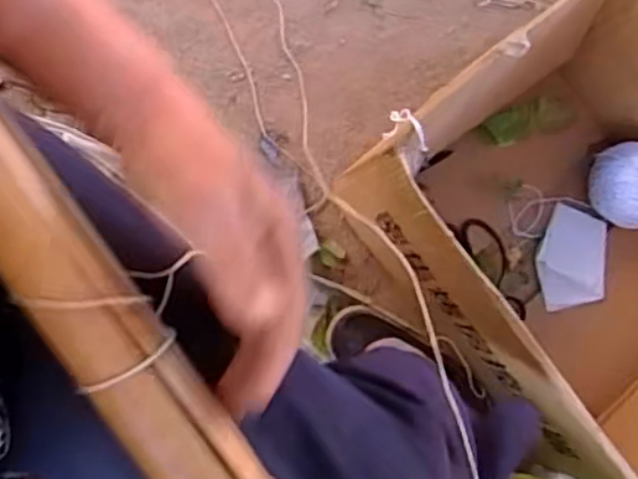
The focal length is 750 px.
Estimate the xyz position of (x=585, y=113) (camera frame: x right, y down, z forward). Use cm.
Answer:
(33.5, -15.8, 95.2)

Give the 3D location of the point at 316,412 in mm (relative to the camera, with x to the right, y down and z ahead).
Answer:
(-1, 87, 377)

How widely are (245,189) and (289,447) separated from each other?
0.142 meters

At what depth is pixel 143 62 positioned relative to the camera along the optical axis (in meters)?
0.312

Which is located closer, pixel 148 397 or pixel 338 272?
pixel 148 397

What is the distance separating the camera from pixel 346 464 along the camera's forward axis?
1.206ft

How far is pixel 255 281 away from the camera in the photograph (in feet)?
0.979

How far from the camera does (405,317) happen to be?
87.8 centimetres

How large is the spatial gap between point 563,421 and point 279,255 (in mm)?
542

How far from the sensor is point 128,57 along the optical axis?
30.9cm

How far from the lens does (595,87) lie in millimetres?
918

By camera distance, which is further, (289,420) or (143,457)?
(289,420)

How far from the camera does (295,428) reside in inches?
14.59

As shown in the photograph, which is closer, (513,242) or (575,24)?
(575,24)

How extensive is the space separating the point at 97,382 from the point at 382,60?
27.20 inches

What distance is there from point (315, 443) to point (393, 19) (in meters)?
0.680

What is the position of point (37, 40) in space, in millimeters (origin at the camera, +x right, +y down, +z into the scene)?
(-114, -80, 301)

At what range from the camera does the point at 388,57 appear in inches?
36.22

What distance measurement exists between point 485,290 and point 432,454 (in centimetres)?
31.9

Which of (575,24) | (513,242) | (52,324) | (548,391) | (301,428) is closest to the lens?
(52,324)

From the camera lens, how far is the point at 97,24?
30.4cm

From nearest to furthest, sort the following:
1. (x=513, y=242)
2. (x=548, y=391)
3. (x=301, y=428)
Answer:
1. (x=301, y=428)
2. (x=548, y=391)
3. (x=513, y=242)

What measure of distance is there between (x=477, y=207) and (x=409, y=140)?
271 millimetres
